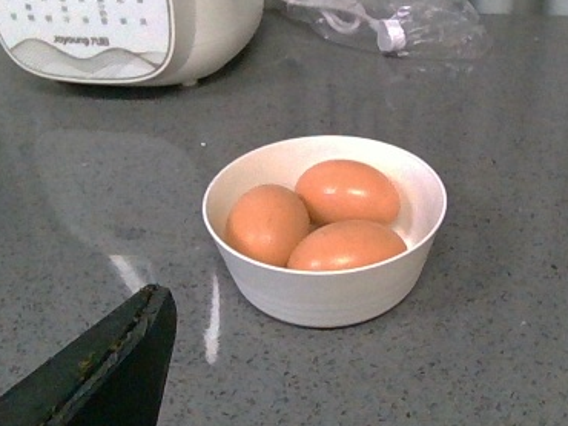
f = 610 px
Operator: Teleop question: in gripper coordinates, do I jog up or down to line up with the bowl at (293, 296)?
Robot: Down
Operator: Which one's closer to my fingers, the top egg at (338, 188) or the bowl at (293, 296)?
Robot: The bowl
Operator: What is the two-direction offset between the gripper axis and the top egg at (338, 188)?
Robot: 2.1 cm left and 10.3 cm down
